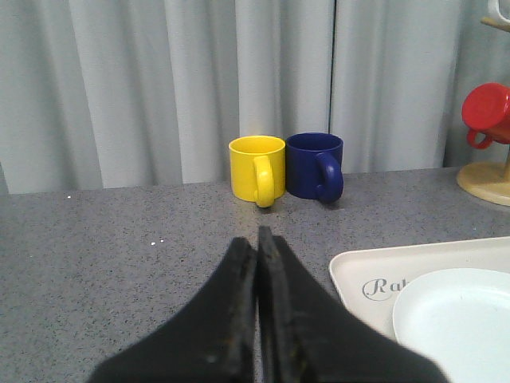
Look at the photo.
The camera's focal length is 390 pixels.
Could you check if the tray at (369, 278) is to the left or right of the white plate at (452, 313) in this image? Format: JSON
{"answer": "left"}
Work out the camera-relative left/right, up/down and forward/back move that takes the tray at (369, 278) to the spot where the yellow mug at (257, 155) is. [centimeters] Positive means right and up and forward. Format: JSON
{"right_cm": -12.0, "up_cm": 13.9, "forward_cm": 14.5}
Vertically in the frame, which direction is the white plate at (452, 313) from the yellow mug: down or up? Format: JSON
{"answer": "down"}
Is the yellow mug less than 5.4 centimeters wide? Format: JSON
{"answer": false}
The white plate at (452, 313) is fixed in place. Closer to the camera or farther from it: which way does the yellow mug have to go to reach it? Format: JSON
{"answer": "closer"}
